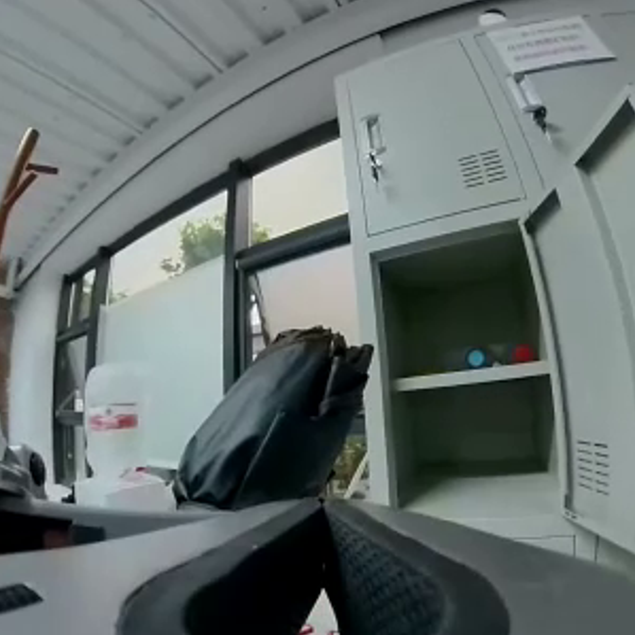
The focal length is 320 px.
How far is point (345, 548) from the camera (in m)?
0.091
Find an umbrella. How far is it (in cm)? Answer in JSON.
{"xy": [266, 417], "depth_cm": 15.2}
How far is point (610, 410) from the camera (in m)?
0.273
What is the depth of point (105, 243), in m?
2.501
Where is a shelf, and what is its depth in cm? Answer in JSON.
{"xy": [461, 376], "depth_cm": 48.0}
